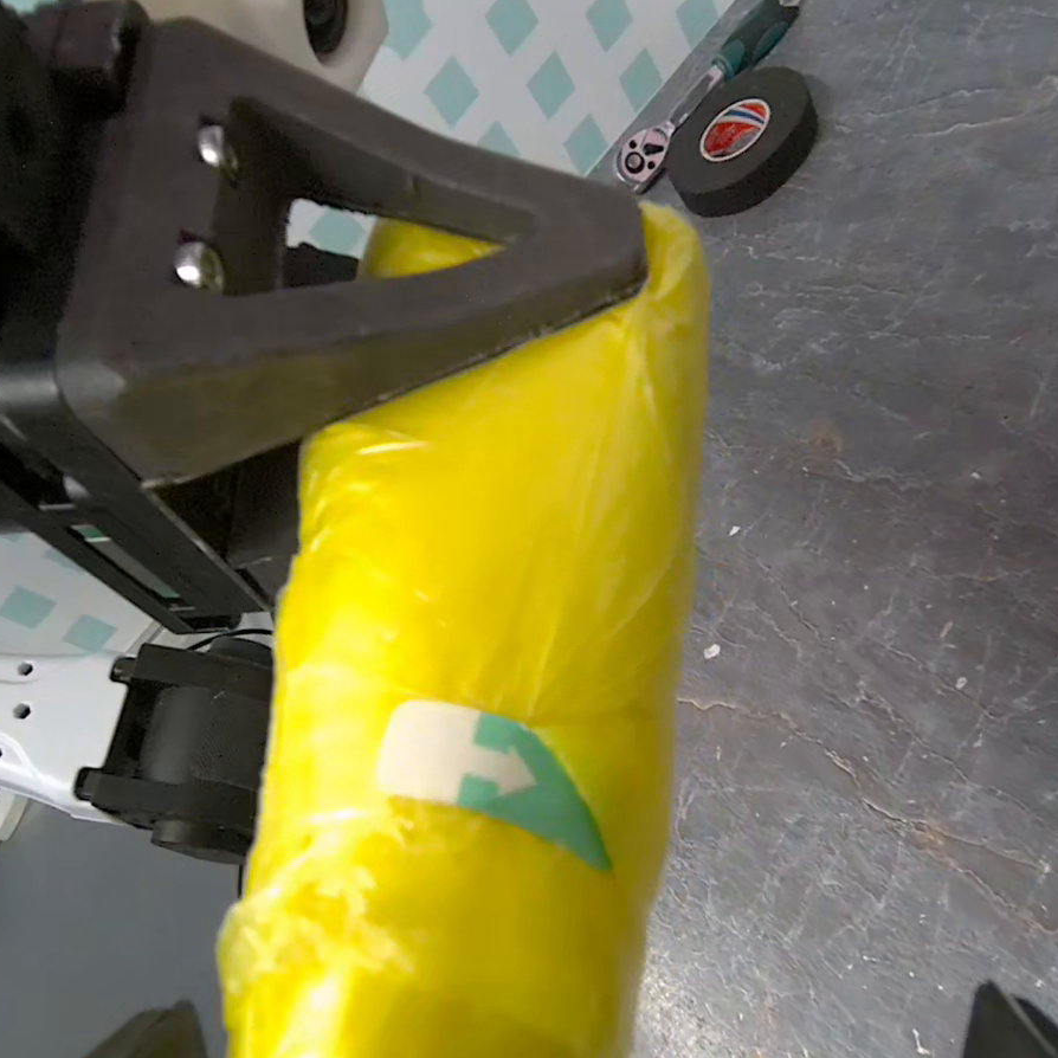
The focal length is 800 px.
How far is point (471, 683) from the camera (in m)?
0.101
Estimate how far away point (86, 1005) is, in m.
0.525
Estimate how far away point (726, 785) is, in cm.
34.7
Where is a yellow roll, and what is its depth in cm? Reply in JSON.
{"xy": [473, 692], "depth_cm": 10.1}
